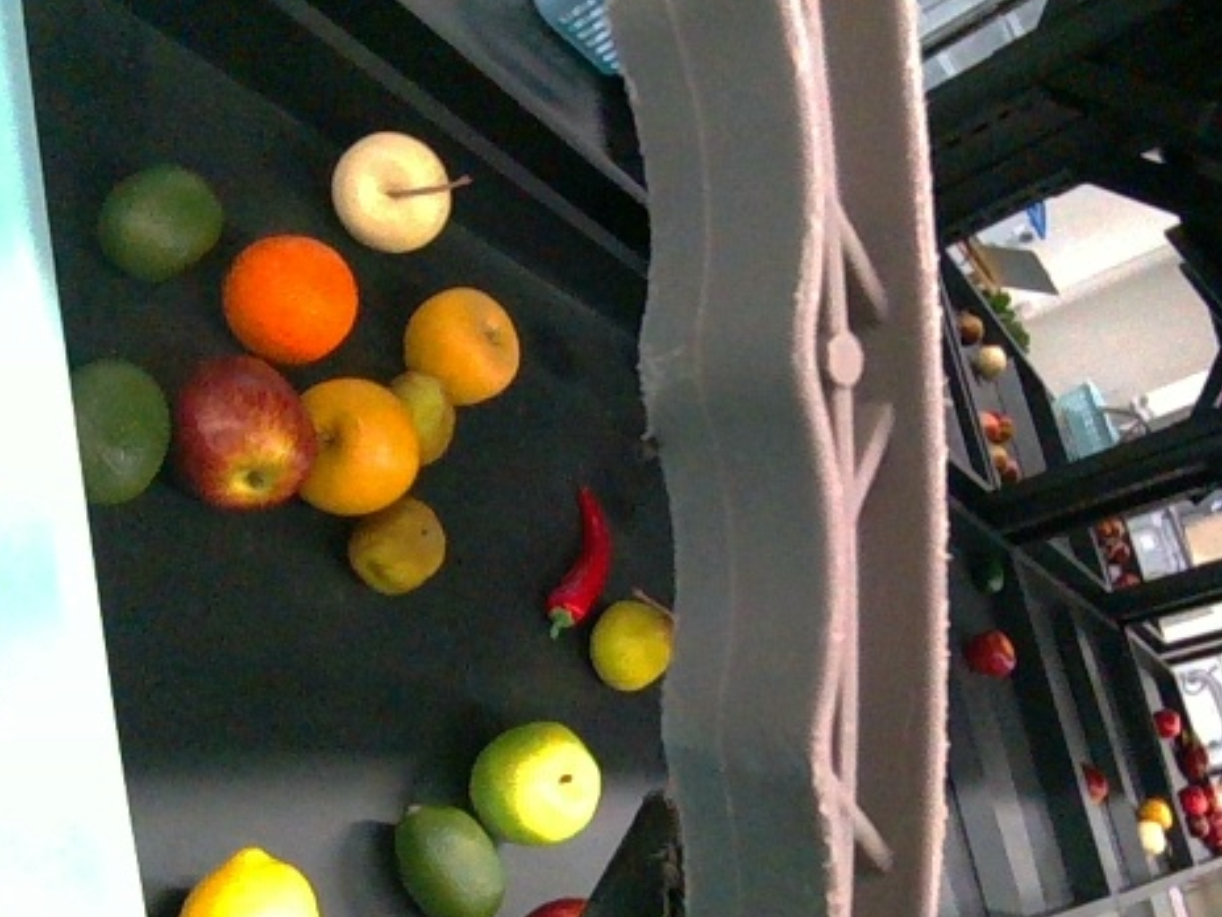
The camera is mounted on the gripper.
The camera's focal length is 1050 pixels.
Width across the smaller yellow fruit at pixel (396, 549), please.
6.0 cm
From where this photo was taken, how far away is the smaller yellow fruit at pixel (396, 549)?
64.2 cm
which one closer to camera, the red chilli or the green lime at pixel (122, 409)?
the green lime
